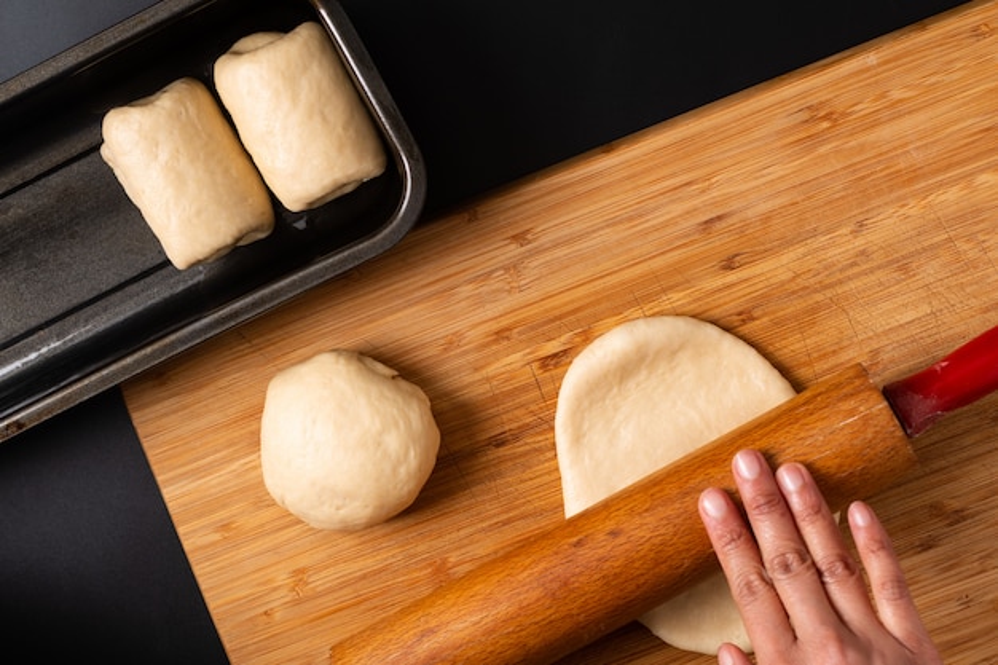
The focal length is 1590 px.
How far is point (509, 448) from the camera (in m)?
0.768
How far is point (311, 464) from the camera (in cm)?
72.9
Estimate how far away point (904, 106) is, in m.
0.771
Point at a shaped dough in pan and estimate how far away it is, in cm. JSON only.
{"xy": [187, 173], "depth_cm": 72.6}
